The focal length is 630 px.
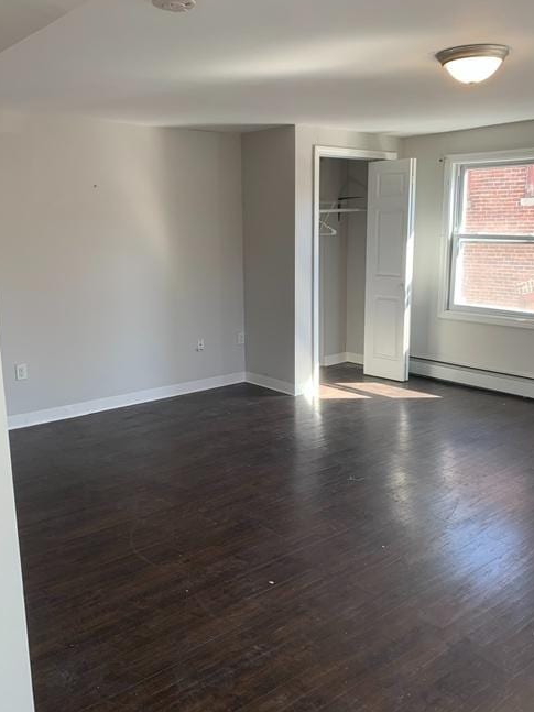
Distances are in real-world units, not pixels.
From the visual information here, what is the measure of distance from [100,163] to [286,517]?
10.8 feet

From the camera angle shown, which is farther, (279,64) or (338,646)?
(279,64)

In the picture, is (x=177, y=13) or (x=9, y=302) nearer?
(x=177, y=13)

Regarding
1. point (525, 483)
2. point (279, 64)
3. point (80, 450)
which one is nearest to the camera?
point (279, 64)

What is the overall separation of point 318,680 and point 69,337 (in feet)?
12.1

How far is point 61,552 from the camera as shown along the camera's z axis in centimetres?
309

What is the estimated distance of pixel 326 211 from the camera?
20.3 ft

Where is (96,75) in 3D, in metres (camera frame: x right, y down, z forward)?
(-0.92, -1.51, 3.42)

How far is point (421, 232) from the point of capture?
6312 mm

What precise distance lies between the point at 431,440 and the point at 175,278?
8.78 ft

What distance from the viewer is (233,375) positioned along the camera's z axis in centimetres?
626

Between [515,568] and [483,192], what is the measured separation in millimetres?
3924

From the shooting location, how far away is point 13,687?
4.30 feet

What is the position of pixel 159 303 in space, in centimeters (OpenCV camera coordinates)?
(-97, -47, 565)

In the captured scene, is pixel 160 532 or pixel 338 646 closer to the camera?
pixel 338 646

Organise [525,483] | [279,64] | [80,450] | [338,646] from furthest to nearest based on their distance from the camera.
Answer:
[80,450]
[525,483]
[279,64]
[338,646]

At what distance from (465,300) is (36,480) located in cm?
418

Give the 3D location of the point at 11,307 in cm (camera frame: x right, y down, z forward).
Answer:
(-194, -37, 482)

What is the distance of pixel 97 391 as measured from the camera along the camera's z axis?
17.6ft

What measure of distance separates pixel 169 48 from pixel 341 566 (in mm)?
2496

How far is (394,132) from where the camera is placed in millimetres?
5953

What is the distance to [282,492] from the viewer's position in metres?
3.73

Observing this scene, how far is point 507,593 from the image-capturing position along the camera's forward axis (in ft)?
8.80
